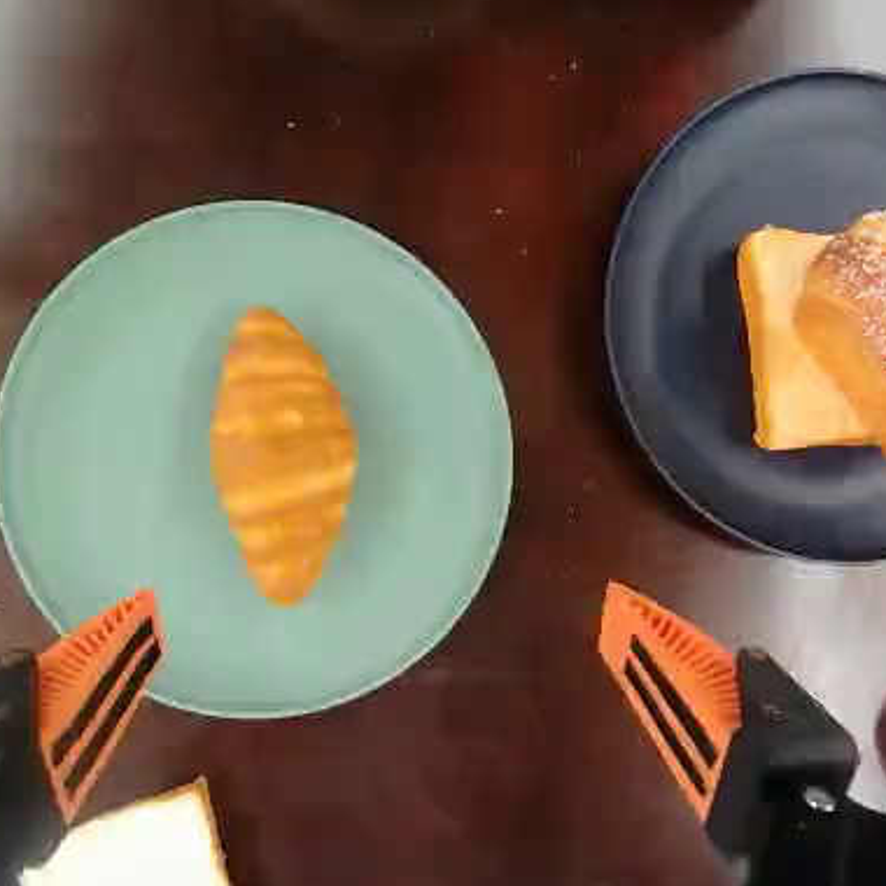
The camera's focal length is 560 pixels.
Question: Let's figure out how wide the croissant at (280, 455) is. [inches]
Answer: 2.6

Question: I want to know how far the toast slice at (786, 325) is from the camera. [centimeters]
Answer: 27.0

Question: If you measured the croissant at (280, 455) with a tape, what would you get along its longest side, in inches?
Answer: 5.4

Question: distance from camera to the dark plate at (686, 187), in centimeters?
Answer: 27.8

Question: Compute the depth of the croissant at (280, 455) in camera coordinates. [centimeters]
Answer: 24.4

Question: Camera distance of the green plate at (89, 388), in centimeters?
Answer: 27.6

